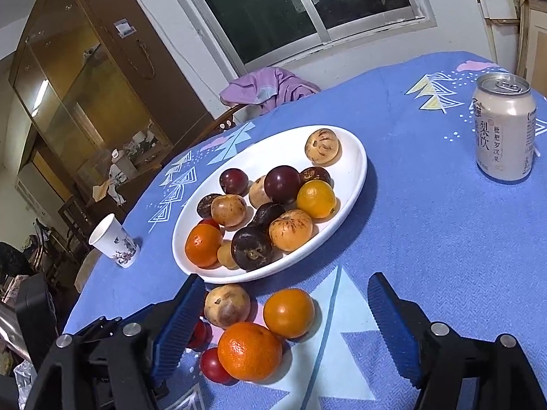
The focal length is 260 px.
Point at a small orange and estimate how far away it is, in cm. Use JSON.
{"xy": [288, 312], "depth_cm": 17.3}
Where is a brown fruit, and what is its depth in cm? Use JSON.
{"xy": [227, 304], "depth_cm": 20.5}
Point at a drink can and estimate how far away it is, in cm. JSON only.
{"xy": [504, 128], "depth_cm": 15.0}
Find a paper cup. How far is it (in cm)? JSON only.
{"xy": [115, 242], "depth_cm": 37.8}
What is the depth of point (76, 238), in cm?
165.0
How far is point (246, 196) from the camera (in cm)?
36.0
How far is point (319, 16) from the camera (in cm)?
109.9
